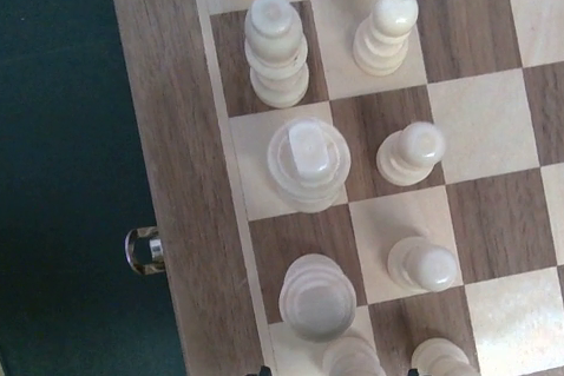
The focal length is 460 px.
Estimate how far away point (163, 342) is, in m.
0.157
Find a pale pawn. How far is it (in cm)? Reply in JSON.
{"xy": [411, 151], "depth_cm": 11.1}
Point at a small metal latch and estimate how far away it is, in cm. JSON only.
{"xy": [153, 266], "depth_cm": 14.2}
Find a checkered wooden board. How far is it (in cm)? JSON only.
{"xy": [561, 72], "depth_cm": 14.0}
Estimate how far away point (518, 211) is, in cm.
13.9
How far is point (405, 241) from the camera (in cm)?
13.3
